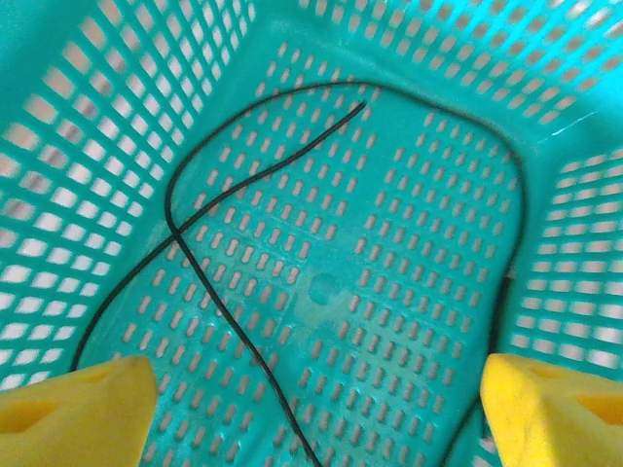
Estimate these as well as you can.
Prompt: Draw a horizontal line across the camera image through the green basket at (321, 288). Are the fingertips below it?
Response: Yep.

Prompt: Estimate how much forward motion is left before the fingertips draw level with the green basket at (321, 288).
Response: About 0.102 meters.

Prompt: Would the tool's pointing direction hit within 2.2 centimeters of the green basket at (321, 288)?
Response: Nope.

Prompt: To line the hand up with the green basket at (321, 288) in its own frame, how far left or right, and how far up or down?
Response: Right by 0.003 meters, down by 0.043 meters.

